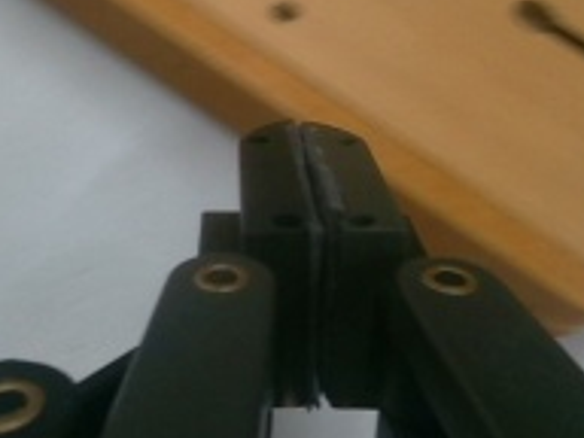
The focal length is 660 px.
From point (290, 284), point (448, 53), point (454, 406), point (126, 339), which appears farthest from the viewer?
point (448, 53)

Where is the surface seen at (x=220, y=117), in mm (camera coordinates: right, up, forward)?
(-16, 22, 143)

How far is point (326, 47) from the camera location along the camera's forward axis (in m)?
0.14

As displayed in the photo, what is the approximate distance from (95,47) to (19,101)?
0.02 metres

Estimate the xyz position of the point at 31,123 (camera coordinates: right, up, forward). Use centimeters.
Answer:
(-5.5, 2.0, 13.7)

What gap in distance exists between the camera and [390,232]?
0.272 ft

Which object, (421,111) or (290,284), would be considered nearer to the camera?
(290,284)

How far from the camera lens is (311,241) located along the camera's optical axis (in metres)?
0.09

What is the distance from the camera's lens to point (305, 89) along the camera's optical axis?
0.13m

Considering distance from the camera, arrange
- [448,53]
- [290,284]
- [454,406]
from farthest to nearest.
[448,53]
[290,284]
[454,406]

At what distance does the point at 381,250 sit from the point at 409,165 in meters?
0.05

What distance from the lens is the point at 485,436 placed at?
0.184 feet

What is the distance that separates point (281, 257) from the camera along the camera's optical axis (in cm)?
8.5

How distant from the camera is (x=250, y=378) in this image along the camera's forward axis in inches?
2.41

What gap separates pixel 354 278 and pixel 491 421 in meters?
0.03

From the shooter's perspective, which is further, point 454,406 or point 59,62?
point 59,62

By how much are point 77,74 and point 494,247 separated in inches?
3.75

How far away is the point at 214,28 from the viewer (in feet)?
0.43

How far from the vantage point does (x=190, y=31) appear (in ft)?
0.43

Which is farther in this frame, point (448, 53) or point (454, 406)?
point (448, 53)

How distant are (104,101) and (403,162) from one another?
66mm

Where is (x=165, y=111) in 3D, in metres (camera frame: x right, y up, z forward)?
(-0.028, 0.024, 0.144)

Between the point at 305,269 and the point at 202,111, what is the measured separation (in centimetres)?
7.0
